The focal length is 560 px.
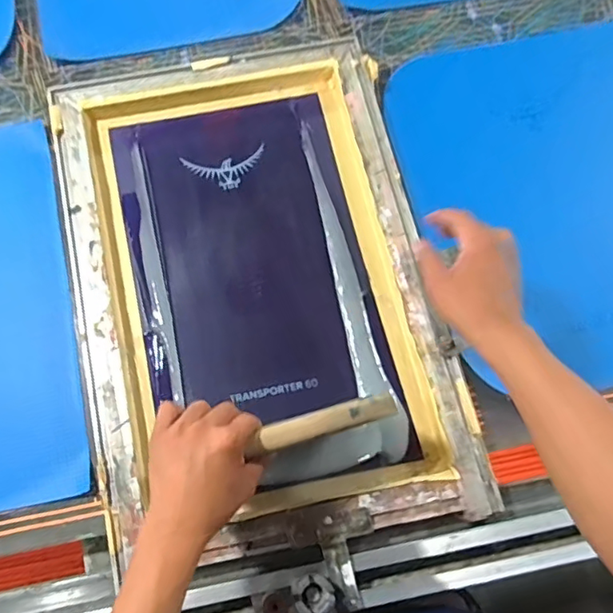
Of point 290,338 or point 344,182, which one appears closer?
point 290,338

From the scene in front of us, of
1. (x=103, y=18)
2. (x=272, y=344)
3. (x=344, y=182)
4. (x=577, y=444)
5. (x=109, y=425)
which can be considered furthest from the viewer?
(x=103, y=18)

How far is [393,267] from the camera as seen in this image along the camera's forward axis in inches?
25.35

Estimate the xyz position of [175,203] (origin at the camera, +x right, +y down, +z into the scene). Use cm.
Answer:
(-15.9, -12.3, 67.0)

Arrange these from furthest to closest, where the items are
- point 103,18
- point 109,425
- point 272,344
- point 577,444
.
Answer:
1. point 103,18
2. point 272,344
3. point 109,425
4. point 577,444

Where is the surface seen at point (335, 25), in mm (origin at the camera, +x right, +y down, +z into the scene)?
(35, -372, 785)

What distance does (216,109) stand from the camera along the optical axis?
72.4 centimetres

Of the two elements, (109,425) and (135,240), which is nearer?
(109,425)

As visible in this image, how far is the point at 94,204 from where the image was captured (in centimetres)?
64.0

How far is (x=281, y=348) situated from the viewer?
627 millimetres

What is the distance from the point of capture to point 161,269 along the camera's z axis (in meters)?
0.645

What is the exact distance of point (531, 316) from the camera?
0.791 metres

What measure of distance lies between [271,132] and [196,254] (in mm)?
187

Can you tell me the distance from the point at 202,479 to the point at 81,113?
493mm

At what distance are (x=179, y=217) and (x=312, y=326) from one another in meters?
0.206

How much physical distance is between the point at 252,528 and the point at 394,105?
1.799 ft

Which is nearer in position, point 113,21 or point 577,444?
point 577,444

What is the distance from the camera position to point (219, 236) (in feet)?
2.174

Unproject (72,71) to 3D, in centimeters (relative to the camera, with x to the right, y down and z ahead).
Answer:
(-30.8, -30.7, 73.0)

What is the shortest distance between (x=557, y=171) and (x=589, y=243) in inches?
3.94

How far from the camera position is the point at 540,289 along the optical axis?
0.783m

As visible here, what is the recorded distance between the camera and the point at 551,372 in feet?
1.472

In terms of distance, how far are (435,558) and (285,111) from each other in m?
0.546
